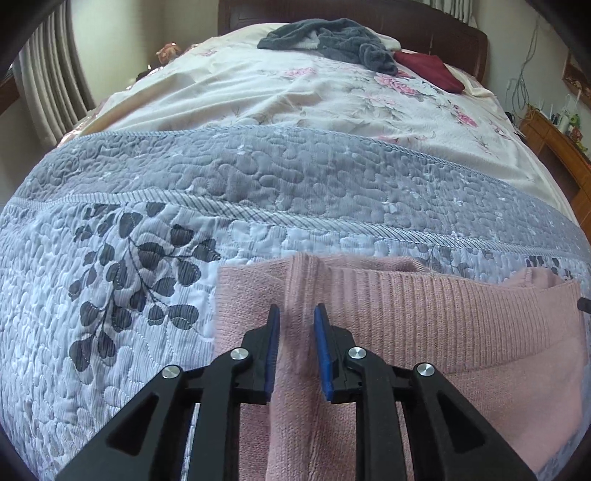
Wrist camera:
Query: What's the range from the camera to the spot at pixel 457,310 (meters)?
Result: 0.135 m
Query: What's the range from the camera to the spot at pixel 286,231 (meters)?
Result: 0.206 m
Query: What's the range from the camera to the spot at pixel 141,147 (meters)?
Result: 0.256 m
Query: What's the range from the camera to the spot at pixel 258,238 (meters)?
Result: 0.195 m
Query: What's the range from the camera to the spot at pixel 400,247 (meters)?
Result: 0.213 m
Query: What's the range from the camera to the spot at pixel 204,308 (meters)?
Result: 0.153 m
